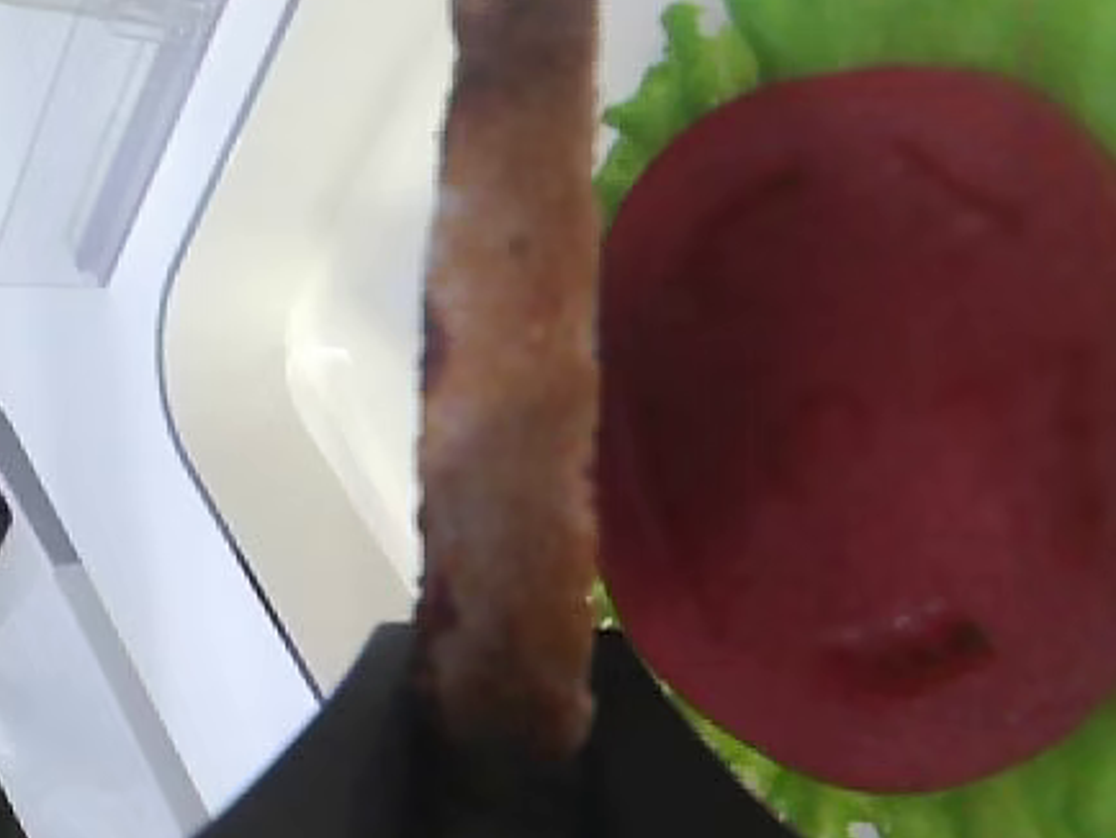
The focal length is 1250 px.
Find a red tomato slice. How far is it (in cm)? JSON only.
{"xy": [906, 415], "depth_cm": 14.1}
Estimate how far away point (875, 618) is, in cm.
14.7
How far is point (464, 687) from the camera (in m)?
0.10
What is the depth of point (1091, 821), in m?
0.14
